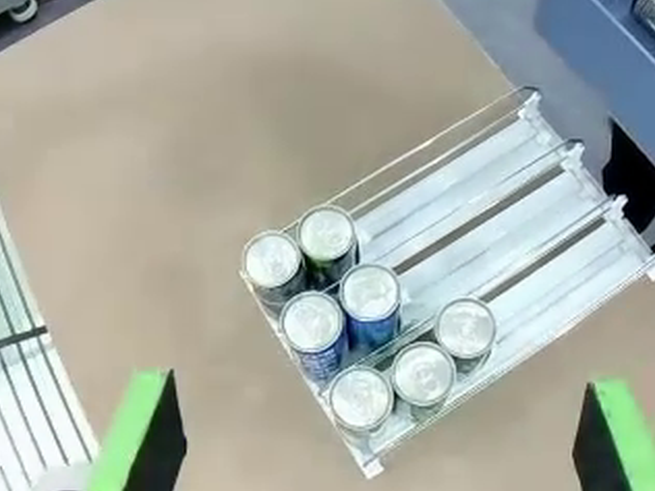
**Okay, how far behind point (622, 106) does point (351, 465) sit?
1) 5.5 inches
2) 3.3 inches**
1

**If I'm looking through this camera, how far away is point (645, 311)?
1) 28.8 inches
2) 19.0 inches
3) 43.7 inches
4) 66.3 inches**
1

**Is point (50, 434) out past 20 inches from the camera?
1) Yes
2) No**
1

**Guess how far point (131, 475) is from the lens.
1) 1.2 inches
2) 2.4 inches
3) 4.8 inches**
3

**Report the depth value at point (48, 297).
1) 68.1 inches
2) 148.9 inches
3) 325.7 inches
4) 31.1 inches**
4

